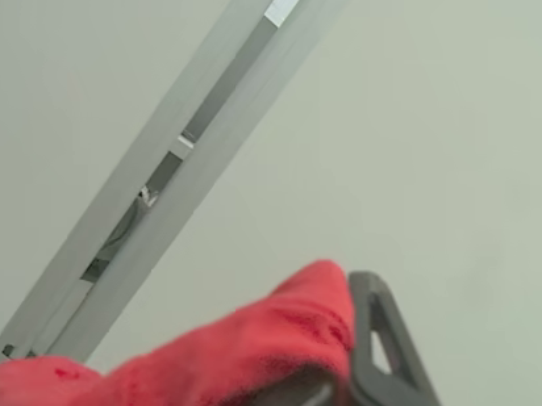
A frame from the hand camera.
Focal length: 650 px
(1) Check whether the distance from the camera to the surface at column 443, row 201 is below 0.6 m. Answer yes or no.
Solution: no
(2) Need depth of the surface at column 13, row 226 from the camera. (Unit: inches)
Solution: It's about 24.3 in away.
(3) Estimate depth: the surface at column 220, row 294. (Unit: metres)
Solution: 0.690 m from the camera.
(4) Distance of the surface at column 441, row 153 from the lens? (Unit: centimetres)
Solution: About 73.5 cm from the camera.
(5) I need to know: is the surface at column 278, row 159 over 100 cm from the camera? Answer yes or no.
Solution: no
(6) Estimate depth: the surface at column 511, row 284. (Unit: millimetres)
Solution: Roughly 816 mm.
